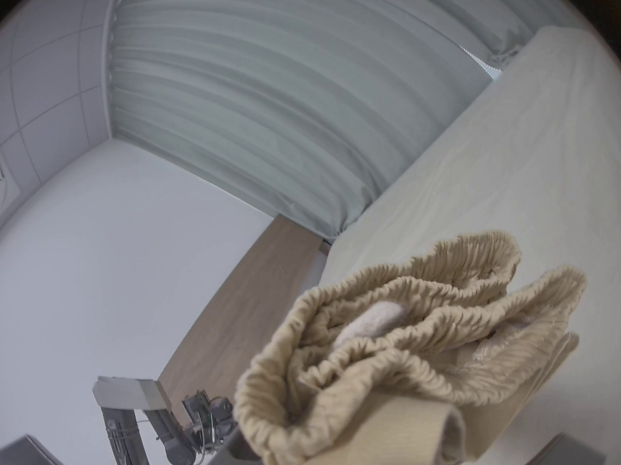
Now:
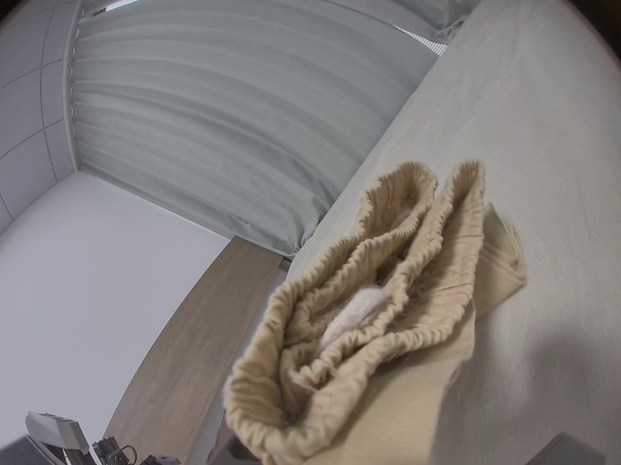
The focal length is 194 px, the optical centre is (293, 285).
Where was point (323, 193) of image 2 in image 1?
[372, 184]
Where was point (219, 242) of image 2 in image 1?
[263, 219]
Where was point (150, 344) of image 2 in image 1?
[198, 311]
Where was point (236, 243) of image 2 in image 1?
[280, 221]
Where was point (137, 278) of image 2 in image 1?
[183, 246]
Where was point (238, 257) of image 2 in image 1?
[282, 235]
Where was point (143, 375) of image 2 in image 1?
[192, 340]
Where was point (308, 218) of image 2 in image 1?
[354, 205]
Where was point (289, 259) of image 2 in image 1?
[329, 242]
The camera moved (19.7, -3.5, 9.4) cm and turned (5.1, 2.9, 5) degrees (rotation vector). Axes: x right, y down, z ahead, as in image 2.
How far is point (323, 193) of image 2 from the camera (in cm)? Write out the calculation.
Same point in image 1: (372, 184)
Lens distortion: too large to triangulate
Depth by eye ≈ 100.1 cm
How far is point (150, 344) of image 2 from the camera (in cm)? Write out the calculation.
Same point in image 1: (198, 311)
Lens distortion: too large to triangulate
Depth by eye ≈ 83.4 cm
